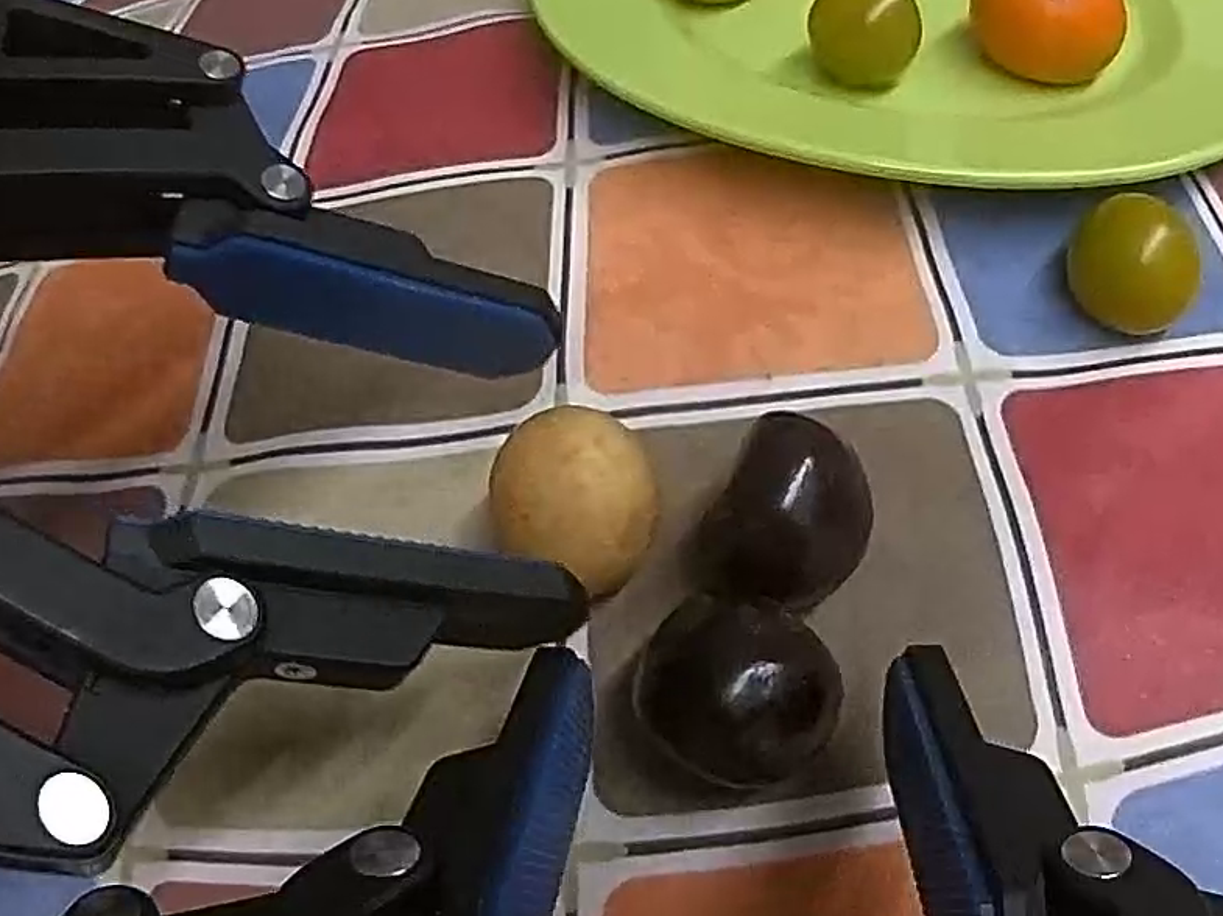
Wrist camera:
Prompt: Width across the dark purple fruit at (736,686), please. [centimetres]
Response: 3 cm wide.

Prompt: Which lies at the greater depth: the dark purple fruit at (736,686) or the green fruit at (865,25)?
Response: the green fruit

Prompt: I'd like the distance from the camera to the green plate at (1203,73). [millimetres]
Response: Maybe 220 mm.

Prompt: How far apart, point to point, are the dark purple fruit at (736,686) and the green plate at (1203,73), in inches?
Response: It comes to 8 in.

